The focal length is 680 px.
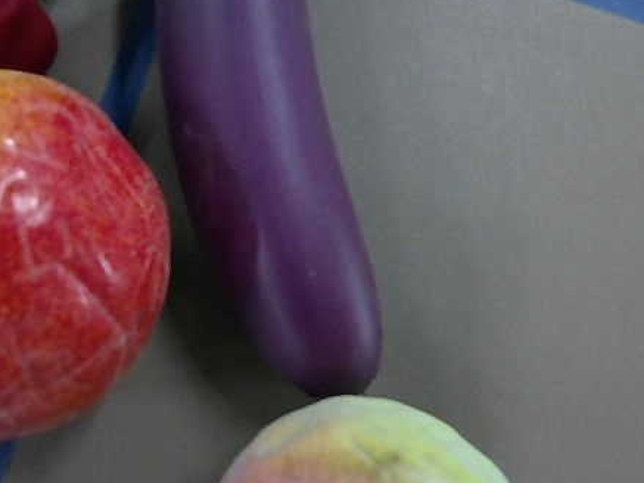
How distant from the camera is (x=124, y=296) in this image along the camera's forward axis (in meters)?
0.132

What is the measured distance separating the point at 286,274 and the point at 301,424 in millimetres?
35

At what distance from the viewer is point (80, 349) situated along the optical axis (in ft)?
0.415

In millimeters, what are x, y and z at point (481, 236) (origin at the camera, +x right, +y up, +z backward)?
(47, 2, -203)

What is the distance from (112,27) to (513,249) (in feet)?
0.439

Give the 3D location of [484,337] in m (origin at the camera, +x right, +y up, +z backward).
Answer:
(0.047, -0.028, -0.199)

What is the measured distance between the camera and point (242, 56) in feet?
0.537

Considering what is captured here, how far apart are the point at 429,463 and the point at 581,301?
9.1 cm

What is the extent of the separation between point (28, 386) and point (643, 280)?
0.173 metres

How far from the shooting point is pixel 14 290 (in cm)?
11.7

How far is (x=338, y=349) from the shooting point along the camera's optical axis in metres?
0.165

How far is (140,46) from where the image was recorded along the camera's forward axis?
7.66 inches

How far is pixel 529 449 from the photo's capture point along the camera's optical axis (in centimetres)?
19.6

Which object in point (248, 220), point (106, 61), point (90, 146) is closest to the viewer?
point (90, 146)

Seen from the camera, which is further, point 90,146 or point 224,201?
point 224,201

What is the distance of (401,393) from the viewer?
19.3 centimetres

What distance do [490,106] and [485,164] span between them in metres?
0.018

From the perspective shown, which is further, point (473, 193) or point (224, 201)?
point (473, 193)

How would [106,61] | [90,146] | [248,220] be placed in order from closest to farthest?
[90,146] < [248,220] < [106,61]

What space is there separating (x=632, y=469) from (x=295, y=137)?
138 mm

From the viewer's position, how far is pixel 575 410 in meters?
0.199

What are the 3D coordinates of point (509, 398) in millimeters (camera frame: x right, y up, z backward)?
(54, -45, -197)
